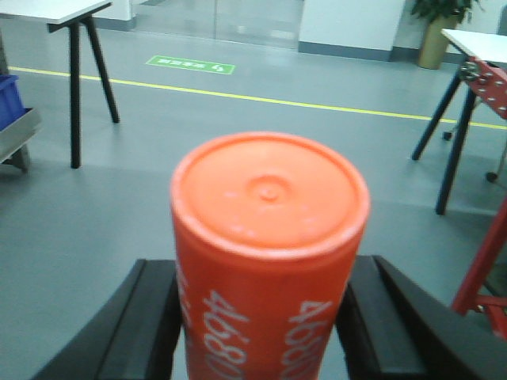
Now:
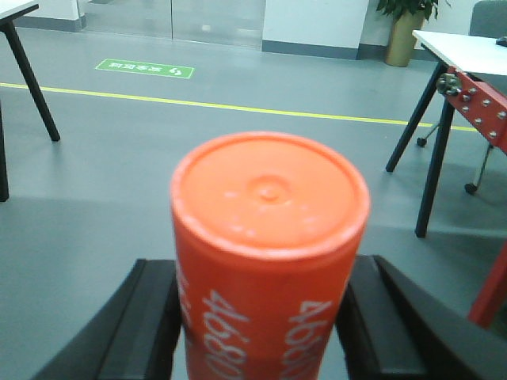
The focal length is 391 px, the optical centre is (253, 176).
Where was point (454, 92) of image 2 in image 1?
[473, 77]
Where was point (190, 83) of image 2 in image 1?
[231, 78]
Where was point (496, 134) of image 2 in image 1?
[504, 108]
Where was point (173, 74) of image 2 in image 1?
[216, 70]
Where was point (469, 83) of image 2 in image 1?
[486, 69]
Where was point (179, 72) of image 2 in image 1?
[221, 68]
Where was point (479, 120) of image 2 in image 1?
[492, 99]
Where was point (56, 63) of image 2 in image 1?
[111, 58]
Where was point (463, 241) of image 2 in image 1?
[480, 220]
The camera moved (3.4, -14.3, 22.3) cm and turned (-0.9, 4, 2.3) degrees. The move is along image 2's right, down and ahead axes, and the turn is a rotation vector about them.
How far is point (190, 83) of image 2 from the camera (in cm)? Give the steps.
In image 1: (231, 78)
Lens distortion: small
Without the rotation = (231, 78) rotated by (0.9, -4, -2.3) degrees = (199, 72)
Shift in y = 72 - 83 = -11 px
Pixels from centre = 72 - 176 = -104 px
Depth = (focal length · move down - pixels from centre · move ahead) / shift = (391 · (-14.3) - (-104) · 22.3) / (-11) = (-5591.3 - (-2319.2)) / (-11) = -3272.1 / (-11) = 297.5 cm
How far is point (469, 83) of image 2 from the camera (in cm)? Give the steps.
In image 1: (486, 69)
Lens distortion: small
Without the rotation = (486, 69) rotated by (0.9, -4, -2.3) degrees = (447, 58)
Shift in y = 58 - 83 = -25 px
Pixels from centre = 58 - 176 = -118 px
Depth = (focal length · move down - pixels from centre · move ahead) / shift = (391 · (-14.3) - (-118) · 22.3) / (-25) = (-5591.3 - (-2631.4)) / (-25) = -2959.9 / (-25) = 118.4 cm
